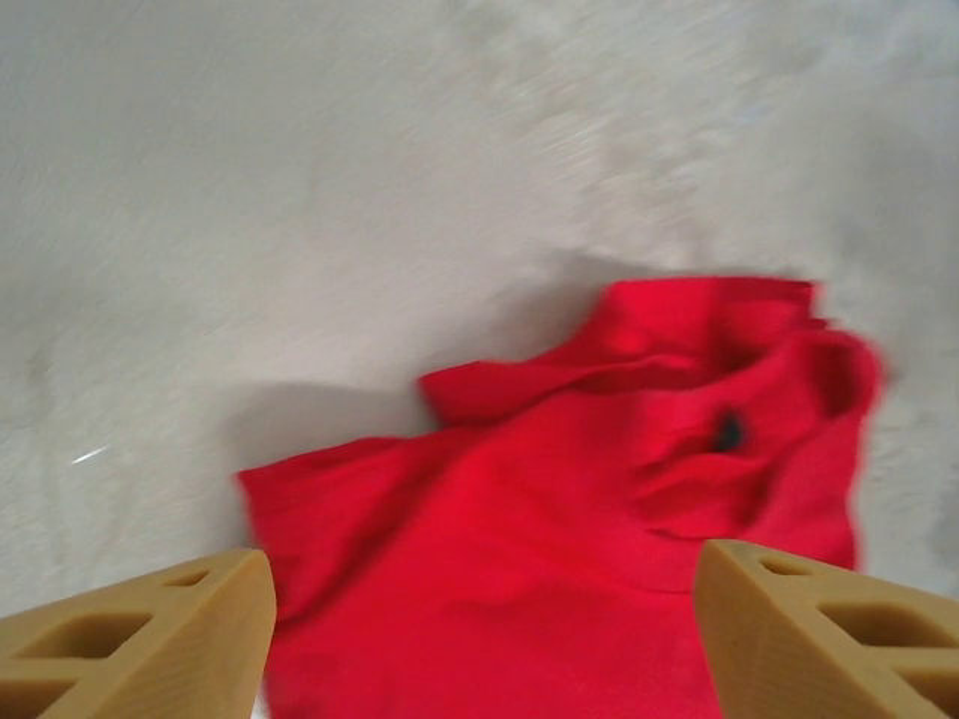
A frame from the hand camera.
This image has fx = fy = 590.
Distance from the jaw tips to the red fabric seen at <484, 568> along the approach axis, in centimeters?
5.3

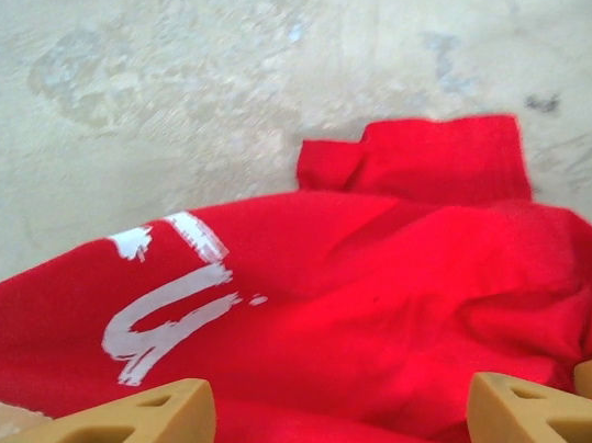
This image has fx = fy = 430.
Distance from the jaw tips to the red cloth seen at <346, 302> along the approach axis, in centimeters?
13.0

